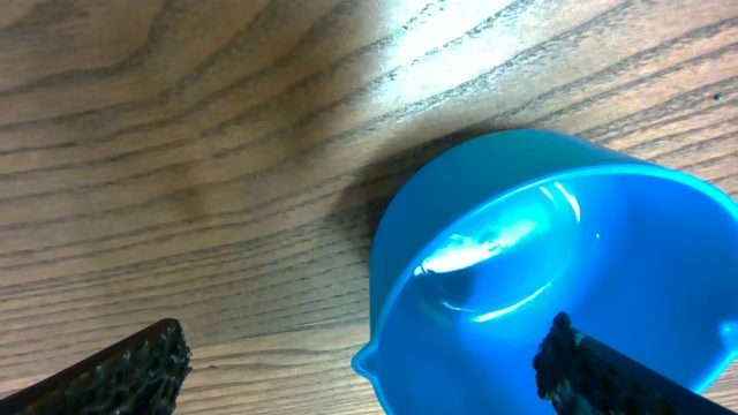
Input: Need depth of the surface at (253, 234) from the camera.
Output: Around 4.7 inches.
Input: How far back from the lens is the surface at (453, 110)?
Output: Around 4.2 inches.
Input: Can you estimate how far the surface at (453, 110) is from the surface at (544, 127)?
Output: Around 1.1 inches.
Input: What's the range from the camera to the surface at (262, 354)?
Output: Around 5.5 inches.
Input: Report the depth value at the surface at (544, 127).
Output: Around 4.3 inches.
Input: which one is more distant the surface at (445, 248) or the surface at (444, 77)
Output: The surface at (445, 248).
